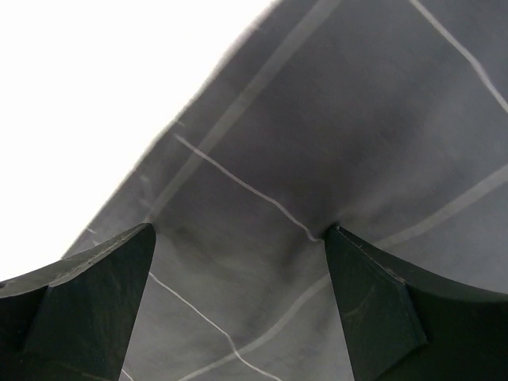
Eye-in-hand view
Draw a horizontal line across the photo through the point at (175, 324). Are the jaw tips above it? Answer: Yes.
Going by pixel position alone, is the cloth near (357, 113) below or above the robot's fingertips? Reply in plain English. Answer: In the camera image, the cloth near (357, 113) is above the robot's fingertips.
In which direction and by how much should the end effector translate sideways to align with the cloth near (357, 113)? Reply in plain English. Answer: Around 4.8 cm right.
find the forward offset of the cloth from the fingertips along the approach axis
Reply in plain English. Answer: 2.1 cm from the fingertips.
